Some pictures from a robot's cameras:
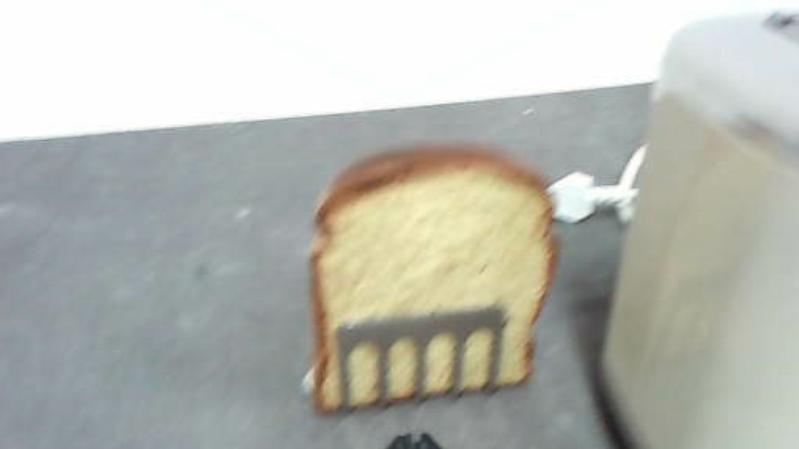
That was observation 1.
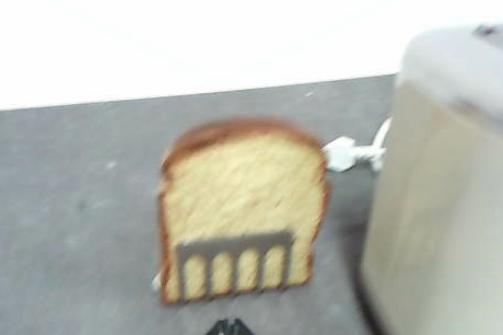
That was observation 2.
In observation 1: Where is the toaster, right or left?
Right

